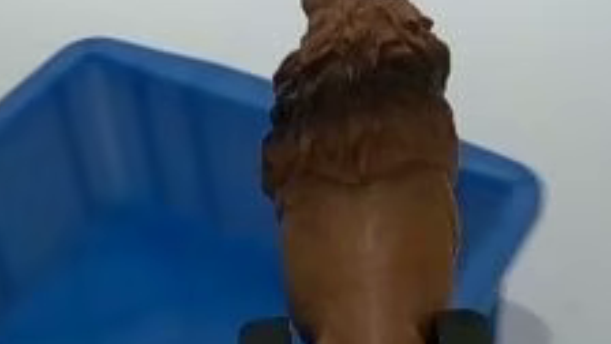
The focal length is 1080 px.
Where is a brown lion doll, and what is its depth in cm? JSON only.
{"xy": [358, 143], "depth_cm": 17.4}
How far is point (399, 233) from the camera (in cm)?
17.0
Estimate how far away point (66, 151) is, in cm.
38.0
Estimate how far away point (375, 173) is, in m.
0.173
